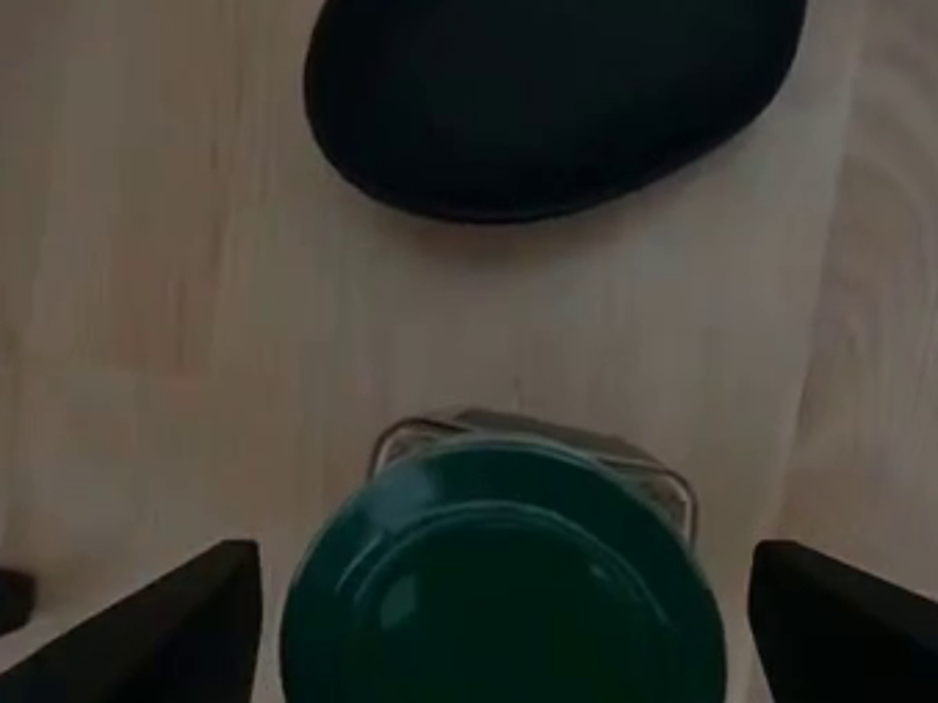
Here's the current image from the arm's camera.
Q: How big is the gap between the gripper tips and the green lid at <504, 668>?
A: 0.9in
